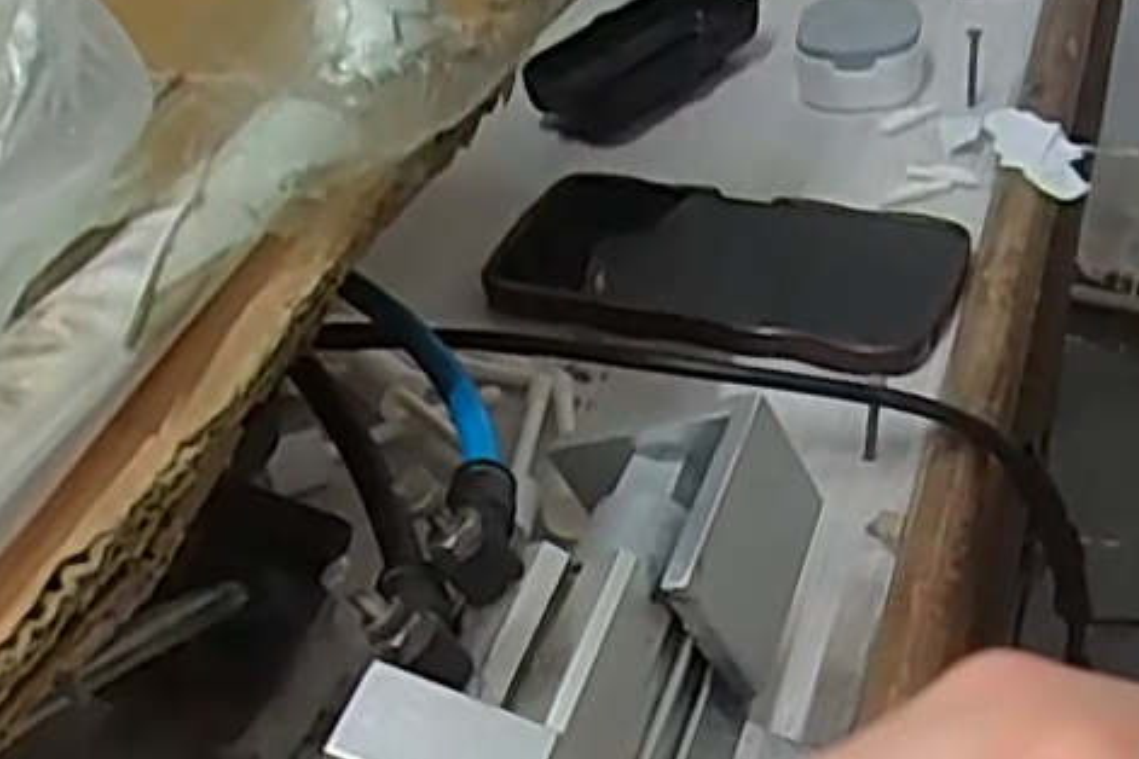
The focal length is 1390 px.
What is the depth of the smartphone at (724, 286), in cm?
50.5
